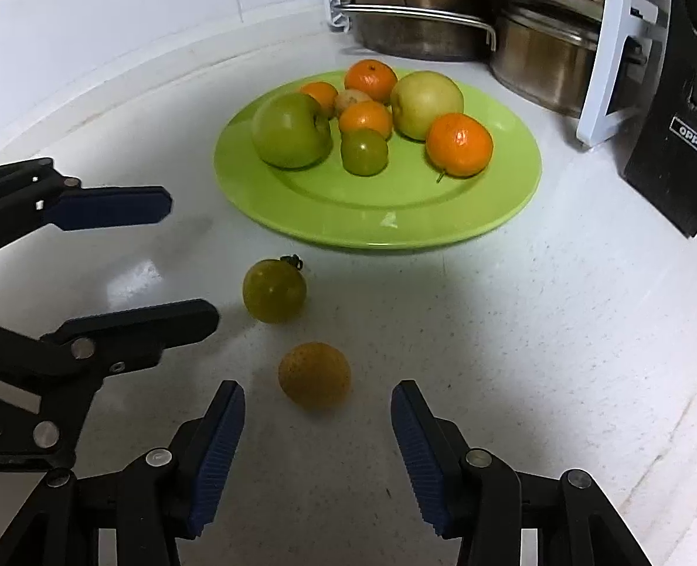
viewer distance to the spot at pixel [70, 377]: 7 cm.
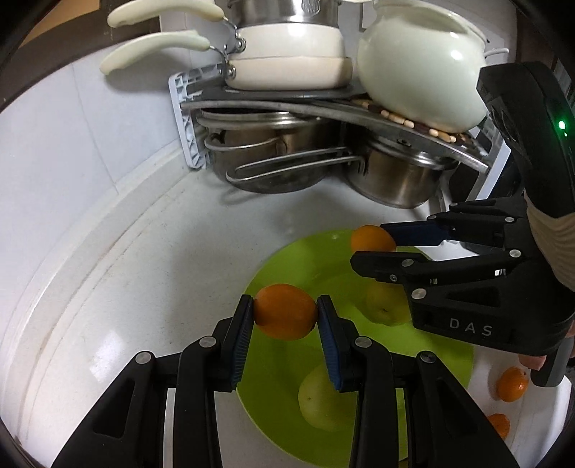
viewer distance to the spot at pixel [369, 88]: 17 cm.
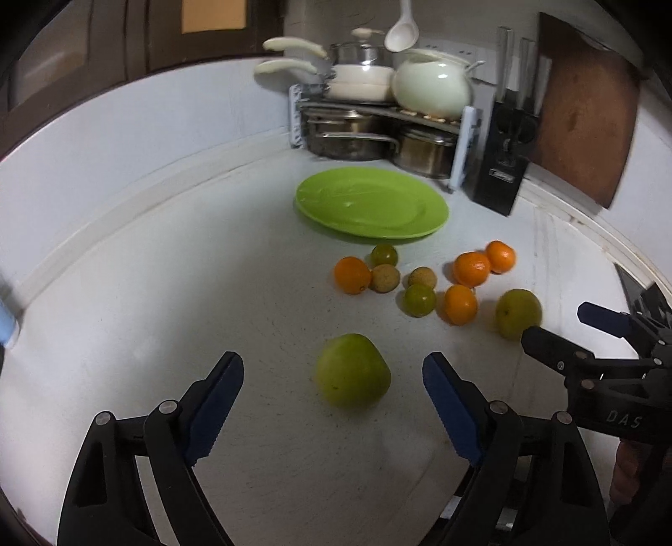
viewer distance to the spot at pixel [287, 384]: 18 cm.
